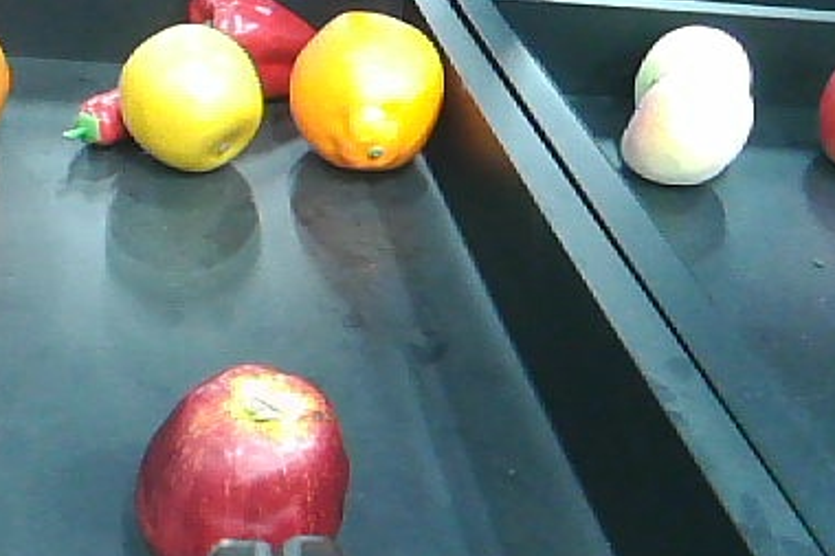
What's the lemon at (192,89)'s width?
3.3 inches, roughly.
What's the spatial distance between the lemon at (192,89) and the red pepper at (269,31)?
It comes to 5.3 inches.
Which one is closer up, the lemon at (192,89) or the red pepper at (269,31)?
The lemon sits closer.
